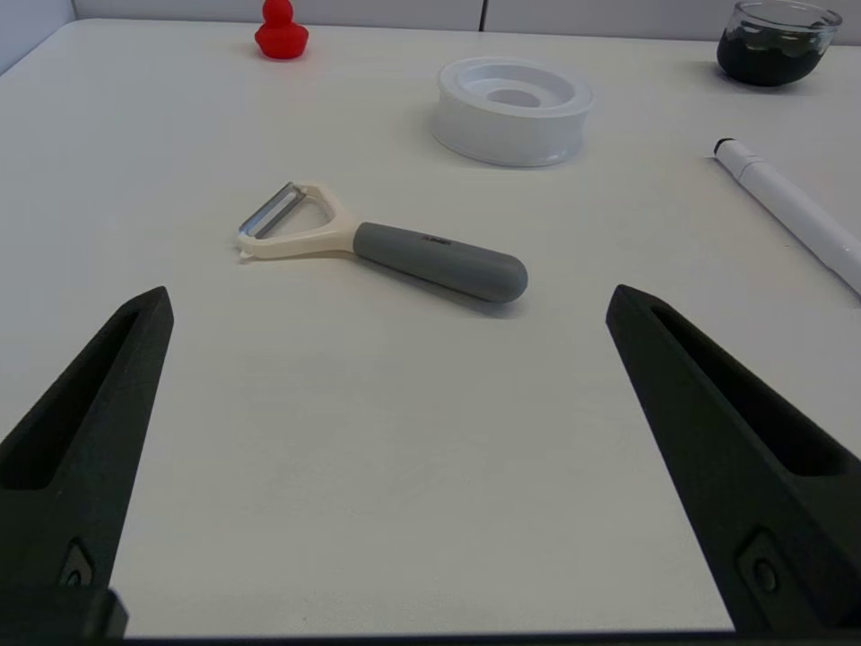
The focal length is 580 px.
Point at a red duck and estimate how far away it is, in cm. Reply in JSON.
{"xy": [282, 34], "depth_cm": 49.0}
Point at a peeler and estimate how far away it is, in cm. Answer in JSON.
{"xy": [439, 259], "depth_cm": 27.2}
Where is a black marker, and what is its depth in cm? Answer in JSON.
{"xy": [802, 214], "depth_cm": 31.7}
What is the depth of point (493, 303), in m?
0.274
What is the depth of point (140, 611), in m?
0.168
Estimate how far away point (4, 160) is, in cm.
36.8
